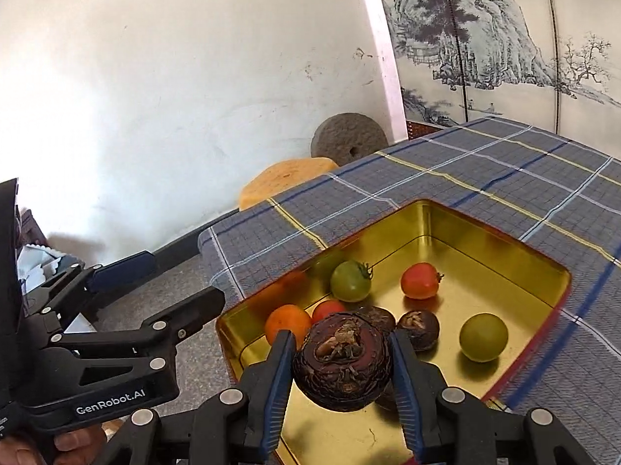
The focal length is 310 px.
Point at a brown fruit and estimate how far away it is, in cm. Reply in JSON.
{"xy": [341, 367], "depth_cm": 9.9}
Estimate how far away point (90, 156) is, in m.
1.095
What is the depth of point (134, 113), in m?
1.114
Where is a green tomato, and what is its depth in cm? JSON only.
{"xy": [349, 282], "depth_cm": 26.0}
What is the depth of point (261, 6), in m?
1.090
